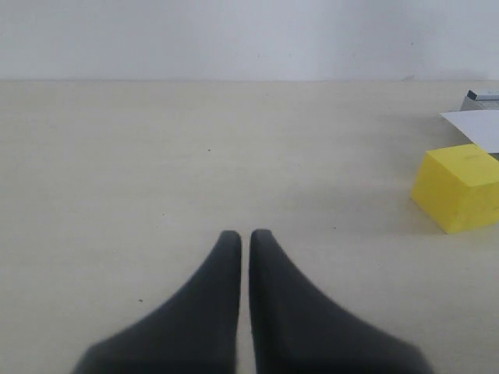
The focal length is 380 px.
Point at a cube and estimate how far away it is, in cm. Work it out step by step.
Location: (461, 188)
Edge pixels: (454, 146), (454, 232)
Apparent size = 232 - 146 = 86 px
Physical size: about 8.6 cm
Distance = focal length * physical size / apparent size = 380 * 8.6 / 86 = 38.0 cm
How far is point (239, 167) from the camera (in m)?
0.47
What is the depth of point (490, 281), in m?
0.34
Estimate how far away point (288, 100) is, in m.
0.62
